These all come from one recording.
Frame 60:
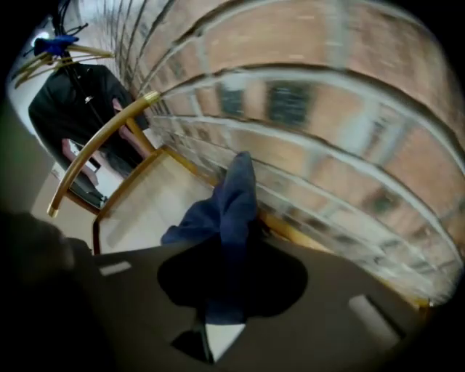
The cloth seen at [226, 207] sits 10.0 centimeters from the camera.
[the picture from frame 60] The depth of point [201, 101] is 14.2 centimeters.
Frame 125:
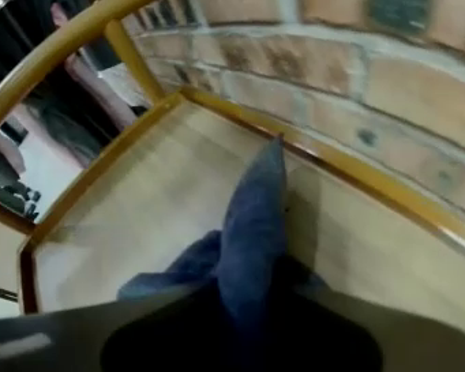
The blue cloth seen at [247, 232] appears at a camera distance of 9.7 centimeters.
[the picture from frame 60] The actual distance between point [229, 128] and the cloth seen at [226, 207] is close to 12.4 centimeters.
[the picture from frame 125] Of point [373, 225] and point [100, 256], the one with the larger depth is point [100, 256].
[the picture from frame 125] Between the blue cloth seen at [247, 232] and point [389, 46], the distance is 14.3 centimeters.
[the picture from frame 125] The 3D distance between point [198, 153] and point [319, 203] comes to 10.8 centimeters.
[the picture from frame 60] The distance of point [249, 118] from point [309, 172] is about 10.4 centimeters.
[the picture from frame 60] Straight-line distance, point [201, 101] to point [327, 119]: 16.6 centimeters.
